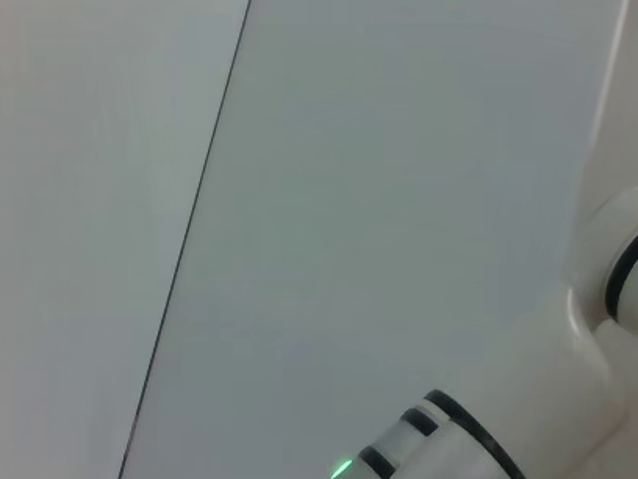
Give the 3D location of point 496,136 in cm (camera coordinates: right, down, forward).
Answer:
(18.1, -10.5, 98.6)

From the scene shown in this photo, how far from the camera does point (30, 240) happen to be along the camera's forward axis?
2.557 feet

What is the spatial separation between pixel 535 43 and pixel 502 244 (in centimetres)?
21.2

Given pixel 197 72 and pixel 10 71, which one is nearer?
pixel 10 71

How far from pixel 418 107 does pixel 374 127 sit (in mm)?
50

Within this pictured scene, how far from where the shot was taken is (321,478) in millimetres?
965

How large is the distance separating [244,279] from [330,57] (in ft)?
0.852

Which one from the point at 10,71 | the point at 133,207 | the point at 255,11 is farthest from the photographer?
the point at 255,11

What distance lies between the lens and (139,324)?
3.233 feet

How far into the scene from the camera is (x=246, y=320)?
39.80 inches

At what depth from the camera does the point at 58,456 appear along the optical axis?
88.7 cm

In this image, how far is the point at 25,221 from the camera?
0.770 meters

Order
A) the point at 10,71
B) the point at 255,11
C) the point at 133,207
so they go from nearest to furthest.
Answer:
the point at 10,71
the point at 133,207
the point at 255,11

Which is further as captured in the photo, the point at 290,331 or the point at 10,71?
the point at 290,331

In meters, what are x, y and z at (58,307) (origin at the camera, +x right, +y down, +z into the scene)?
(-0.232, 0.061, 0.839)

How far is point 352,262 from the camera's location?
0.996 m

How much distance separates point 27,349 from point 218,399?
253 millimetres

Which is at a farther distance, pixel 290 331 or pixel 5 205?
pixel 290 331

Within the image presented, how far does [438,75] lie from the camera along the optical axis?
1.010 m

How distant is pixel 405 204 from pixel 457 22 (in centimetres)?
20.1

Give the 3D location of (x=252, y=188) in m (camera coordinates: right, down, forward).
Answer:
(-0.072, -0.056, 1.035)

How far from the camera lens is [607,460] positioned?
1.768 m

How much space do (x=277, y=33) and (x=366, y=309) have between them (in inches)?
12.76
